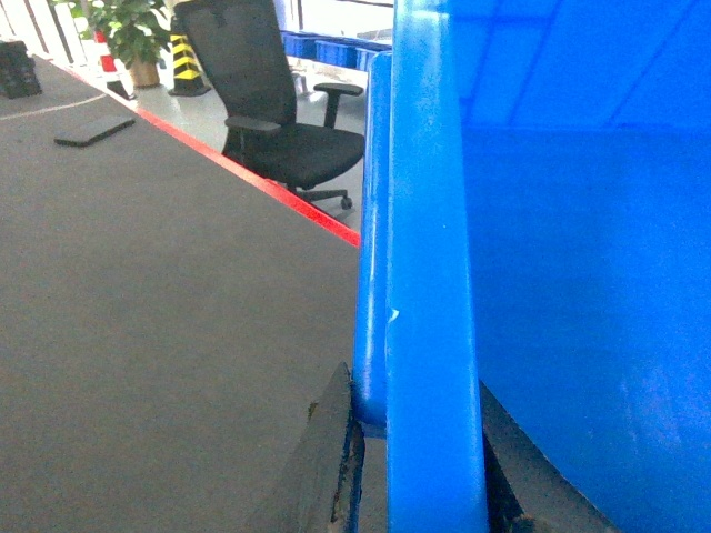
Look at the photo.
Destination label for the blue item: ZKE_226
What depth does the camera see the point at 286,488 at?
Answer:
Roughly 7.0 cm from the viewpoint.
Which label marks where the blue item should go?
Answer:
The blue item should go to the place labelled ZKE_226.
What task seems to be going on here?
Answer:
Unclear, possibly handling a large blue object
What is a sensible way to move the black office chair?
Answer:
Roll it on its wheels
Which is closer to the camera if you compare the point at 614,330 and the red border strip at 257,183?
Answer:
The point at 614,330 is closer to the camera.
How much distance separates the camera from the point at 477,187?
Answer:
27.6 cm from the camera.
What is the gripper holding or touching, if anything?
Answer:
The dark gripper fingers appear to be at the edge of a large, smooth blue object.
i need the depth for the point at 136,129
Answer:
About 100.6 cm from the camera.
